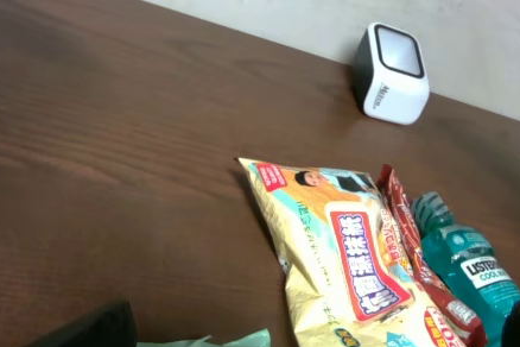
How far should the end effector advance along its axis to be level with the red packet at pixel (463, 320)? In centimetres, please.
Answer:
13.6 centimetres.
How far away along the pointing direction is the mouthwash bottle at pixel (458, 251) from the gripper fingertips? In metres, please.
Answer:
Approximately 0.197 metres.
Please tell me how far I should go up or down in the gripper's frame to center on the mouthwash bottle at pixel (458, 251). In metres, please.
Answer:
The up/down move of the end effector in its own frame that lines it up with the mouthwash bottle at pixel (458, 251) is 0.120 metres down.
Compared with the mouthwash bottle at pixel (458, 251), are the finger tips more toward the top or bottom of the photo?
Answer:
The finger tips are nearer the bottom of the photo than the mouthwash bottle at pixel (458, 251).
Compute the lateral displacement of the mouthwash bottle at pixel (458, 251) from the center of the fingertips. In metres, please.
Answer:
0.119 metres right to line up with the mouthwash bottle at pixel (458, 251).
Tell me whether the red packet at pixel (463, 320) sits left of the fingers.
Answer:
no
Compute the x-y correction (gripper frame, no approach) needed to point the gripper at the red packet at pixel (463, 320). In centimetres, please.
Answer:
To center the red packet at pixel (463, 320) on the tool axis, the gripper moves 10.6 centimetres right and 13.7 centimetres down.
